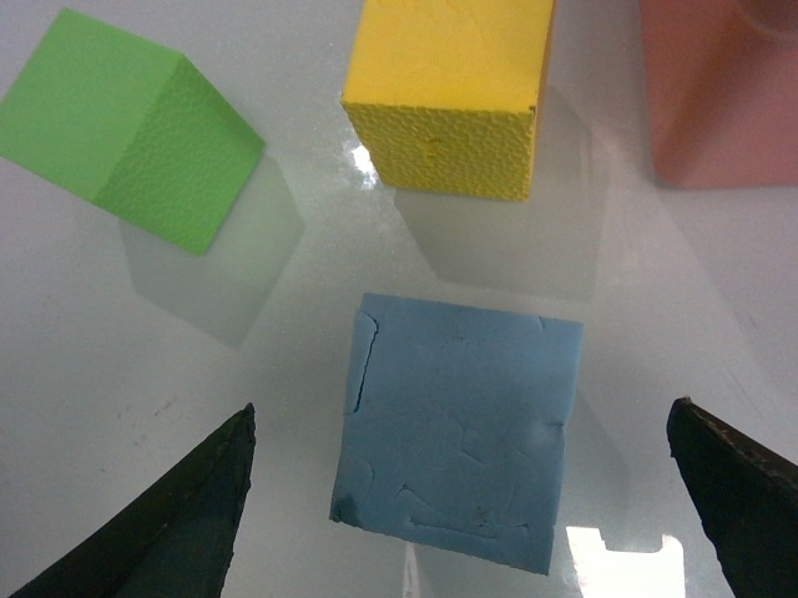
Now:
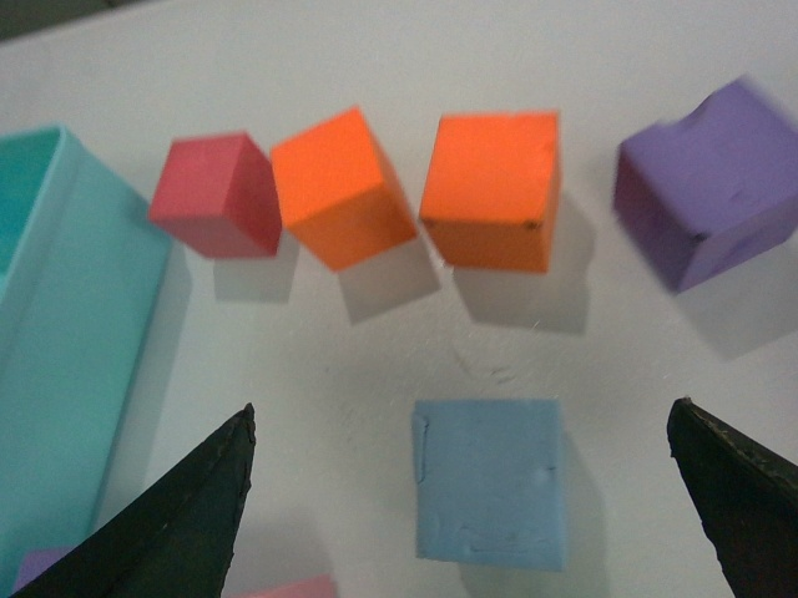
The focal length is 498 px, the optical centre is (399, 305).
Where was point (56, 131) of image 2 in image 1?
out of view
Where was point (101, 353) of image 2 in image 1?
out of view
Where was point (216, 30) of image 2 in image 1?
out of view
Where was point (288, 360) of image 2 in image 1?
out of view
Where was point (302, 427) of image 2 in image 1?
out of view
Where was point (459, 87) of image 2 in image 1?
out of view
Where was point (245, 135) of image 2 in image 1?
out of view
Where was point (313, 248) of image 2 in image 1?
out of view
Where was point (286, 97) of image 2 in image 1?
out of view
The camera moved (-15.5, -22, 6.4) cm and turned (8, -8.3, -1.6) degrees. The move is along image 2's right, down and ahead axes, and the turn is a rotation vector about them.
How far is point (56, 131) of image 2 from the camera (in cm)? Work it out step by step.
Same point in image 1: out of view, so can't triangulate
Depth ≈ 30.7 cm
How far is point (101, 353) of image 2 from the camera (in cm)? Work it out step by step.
Same point in image 1: out of view, so can't triangulate
Depth ≈ 32.2 cm
